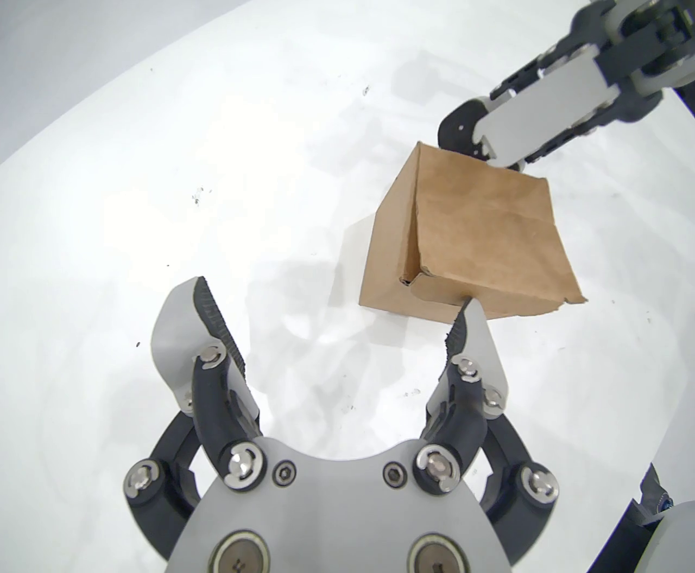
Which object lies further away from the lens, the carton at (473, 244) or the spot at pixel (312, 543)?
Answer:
carton at (473, 244)
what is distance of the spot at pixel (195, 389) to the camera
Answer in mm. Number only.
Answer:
70
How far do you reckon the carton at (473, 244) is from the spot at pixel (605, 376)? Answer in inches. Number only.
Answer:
9.2
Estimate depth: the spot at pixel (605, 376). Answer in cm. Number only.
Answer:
22.0
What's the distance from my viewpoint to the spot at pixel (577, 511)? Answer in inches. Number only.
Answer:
7.7
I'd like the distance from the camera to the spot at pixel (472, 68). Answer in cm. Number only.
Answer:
25.3
